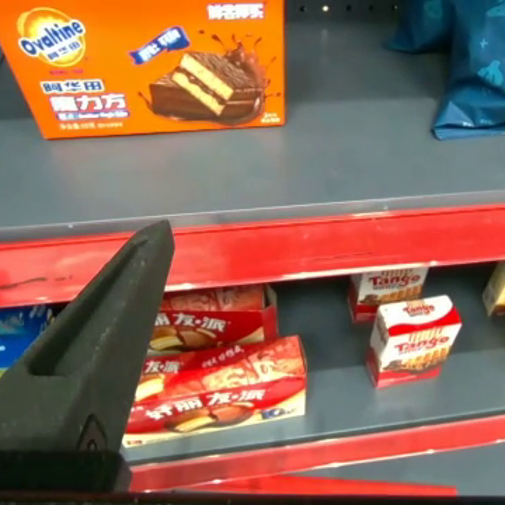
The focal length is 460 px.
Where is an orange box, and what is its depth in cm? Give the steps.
Location: (139, 65)
Edge pixels: (11, 69), (284, 69)
Apparent span = 284 - 11 = 273 px
Real span ~ 18.3 cm
Distance from the camera = focal length * real span / apparent span = 460 * 18.3 / 273 = 30.8 cm
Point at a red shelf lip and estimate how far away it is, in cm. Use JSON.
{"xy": [30, 272], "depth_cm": 28.2}
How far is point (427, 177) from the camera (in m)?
0.328
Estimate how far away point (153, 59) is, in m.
0.318
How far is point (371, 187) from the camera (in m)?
0.318
